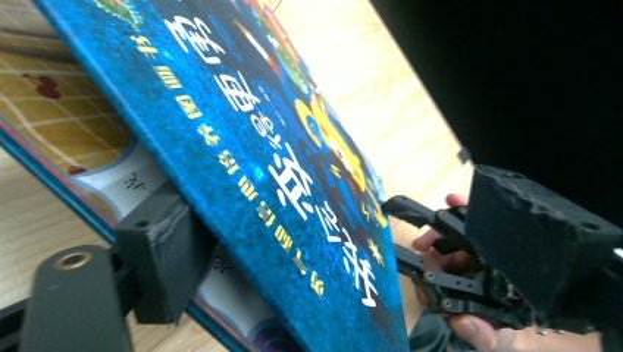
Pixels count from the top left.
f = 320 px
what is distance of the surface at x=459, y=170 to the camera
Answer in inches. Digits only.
20
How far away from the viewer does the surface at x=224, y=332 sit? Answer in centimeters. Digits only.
7
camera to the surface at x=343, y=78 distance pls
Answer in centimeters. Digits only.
41
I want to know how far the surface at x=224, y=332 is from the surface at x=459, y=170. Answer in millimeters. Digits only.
516
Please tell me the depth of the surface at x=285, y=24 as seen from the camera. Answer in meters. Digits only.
0.38
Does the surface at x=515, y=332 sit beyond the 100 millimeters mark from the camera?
Yes.
